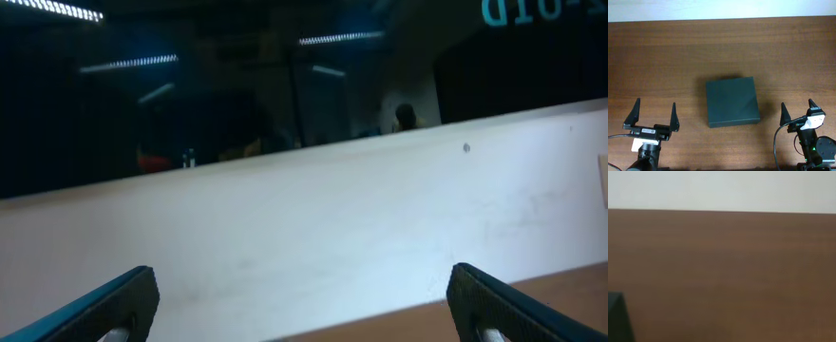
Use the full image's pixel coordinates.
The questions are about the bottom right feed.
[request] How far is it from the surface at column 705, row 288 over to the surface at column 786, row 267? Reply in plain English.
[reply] Measured in 3D, the distance from the surface at column 705, row 288 to the surface at column 786, row 267 is 120 mm.
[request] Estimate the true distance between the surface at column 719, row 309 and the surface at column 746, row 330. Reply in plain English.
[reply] The 3D distance between the surface at column 719, row 309 and the surface at column 746, row 330 comes to 47 mm.
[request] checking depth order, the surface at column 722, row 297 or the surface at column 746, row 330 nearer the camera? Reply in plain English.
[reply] For the surface at column 722, row 297 versus the surface at column 746, row 330, closer to the camera is the surface at column 746, row 330.
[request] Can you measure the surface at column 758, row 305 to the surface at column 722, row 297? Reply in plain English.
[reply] Going straight from the surface at column 758, row 305 to the surface at column 722, row 297 covers 48 mm.
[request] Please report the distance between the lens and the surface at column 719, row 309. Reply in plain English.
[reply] Along the camera's viewing axis, the surface at column 719, row 309 is 385 mm out.
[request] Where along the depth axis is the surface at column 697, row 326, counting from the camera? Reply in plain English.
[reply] The z-distance from the camera to the surface at column 697, row 326 is 365 mm.
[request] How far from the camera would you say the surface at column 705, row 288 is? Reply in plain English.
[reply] Looking through the camera, the surface at column 705, row 288 is about 425 mm away.
